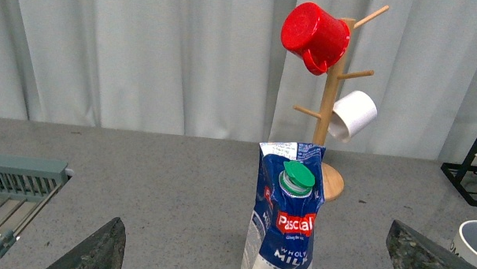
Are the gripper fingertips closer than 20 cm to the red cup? No.
